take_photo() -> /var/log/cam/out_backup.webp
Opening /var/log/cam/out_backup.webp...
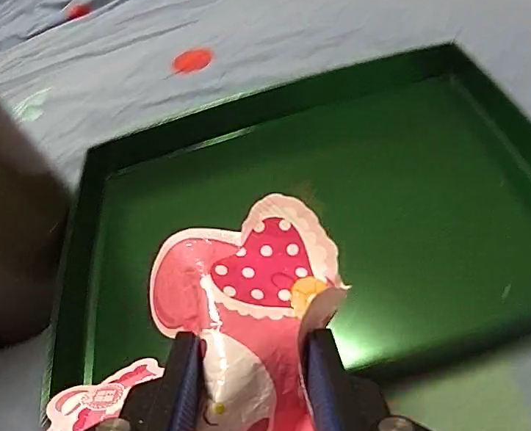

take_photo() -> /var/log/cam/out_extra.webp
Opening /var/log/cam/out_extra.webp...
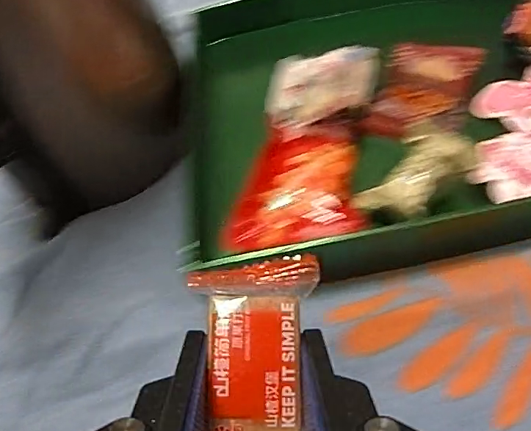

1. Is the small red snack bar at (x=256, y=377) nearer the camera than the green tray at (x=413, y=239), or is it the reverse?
The nearer one is the small red snack bar.
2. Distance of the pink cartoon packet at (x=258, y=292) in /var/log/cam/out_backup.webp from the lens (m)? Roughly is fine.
0.12 m.
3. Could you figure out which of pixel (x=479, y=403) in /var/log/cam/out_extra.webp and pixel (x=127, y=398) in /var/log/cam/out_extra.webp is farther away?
Pixel (x=127, y=398) in /var/log/cam/out_extra.webp.
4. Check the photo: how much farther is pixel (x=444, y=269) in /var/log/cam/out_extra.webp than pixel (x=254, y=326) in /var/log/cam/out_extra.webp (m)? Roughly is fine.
About 0.08 m further away.
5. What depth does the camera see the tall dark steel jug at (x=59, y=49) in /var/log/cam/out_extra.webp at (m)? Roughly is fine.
It's about 0.18 m away.
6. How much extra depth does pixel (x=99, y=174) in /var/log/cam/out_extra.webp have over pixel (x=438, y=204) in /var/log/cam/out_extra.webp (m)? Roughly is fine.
It's 0.04 m farther away.
